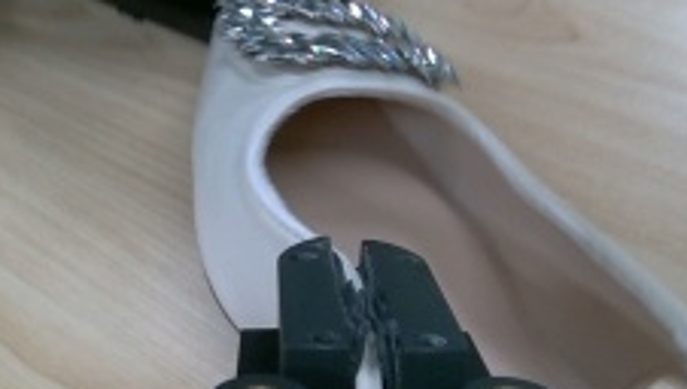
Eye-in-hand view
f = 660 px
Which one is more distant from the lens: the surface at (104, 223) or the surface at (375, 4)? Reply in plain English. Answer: The surface at (375, 4) is the more distant one.
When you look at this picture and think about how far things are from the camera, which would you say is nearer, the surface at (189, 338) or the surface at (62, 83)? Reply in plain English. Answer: the surface at (189, 338)
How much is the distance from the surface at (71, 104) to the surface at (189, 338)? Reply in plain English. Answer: ~101 mm
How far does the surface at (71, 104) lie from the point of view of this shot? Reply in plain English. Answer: Somewhere near 229 mm.
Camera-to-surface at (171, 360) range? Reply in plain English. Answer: 178 mm from the camera.
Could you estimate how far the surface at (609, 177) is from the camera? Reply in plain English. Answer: About 193 mm.
